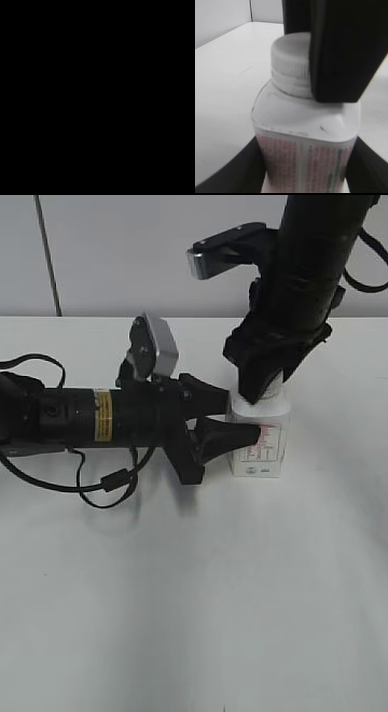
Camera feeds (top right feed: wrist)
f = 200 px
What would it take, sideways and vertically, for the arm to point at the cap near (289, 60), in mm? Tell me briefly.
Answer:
8 mm to the left and 57 mm up, then it's aligned.
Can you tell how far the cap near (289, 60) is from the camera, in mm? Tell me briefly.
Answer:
Around 85 mm.
